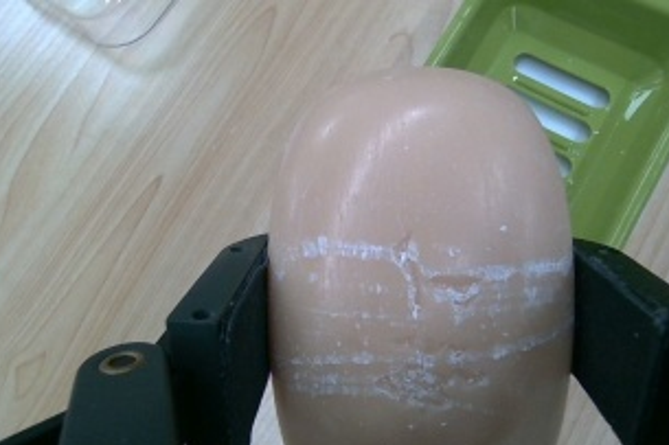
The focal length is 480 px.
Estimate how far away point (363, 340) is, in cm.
7.5
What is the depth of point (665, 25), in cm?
17.7
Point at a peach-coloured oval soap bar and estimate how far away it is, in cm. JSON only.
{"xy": [422, 242], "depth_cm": 7.6}
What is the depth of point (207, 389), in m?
0.071
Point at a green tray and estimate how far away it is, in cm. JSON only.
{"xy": [608, 60], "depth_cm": 19.6}
